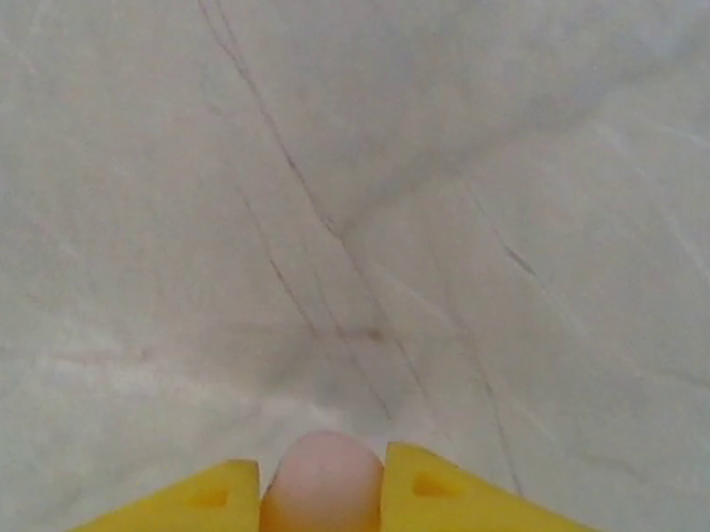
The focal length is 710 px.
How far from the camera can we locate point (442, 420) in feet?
0.367

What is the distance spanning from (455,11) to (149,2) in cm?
4.1

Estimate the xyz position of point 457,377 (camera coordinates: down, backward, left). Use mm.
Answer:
(17, -109, -15)

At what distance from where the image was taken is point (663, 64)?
93 millimetres

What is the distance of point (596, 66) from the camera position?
0.093 metres

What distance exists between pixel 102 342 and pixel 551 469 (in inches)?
2.86

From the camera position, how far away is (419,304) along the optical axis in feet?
0.346

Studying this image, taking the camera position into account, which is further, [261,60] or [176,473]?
[176,473]

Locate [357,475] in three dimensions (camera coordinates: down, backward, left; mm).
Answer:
(25, -86, 0)

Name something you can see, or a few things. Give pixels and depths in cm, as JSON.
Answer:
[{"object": "pink earbud", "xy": [323, 505], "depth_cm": 8.4}, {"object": "table", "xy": [279, 62], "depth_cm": 9.4}]

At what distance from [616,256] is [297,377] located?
0.050 metres

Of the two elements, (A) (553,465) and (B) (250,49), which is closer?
(B) (250,49)

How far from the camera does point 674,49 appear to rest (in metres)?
0.092

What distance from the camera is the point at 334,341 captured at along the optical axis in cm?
10.8

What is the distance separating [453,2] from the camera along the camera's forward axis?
0.091 meters

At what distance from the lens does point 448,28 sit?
0.302 feet
